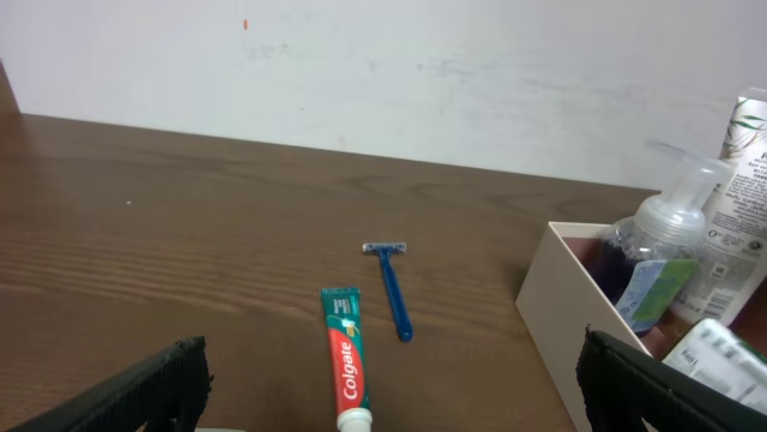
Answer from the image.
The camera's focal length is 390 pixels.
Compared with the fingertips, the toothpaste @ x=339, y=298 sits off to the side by 4.0cm to the left.
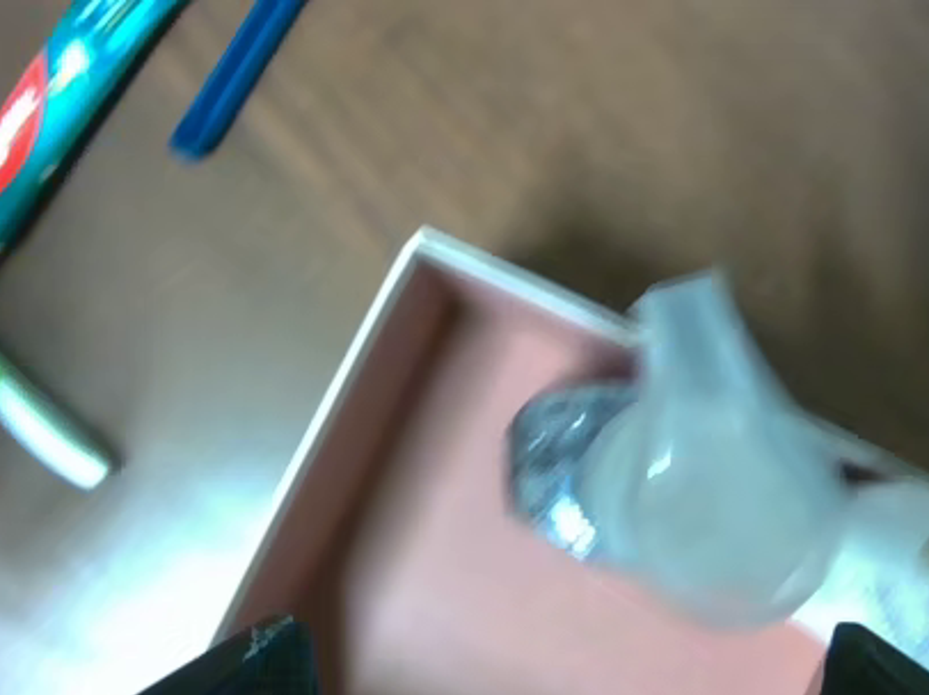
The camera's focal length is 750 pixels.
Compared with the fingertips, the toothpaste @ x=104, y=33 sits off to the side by 16.6cm to the left.
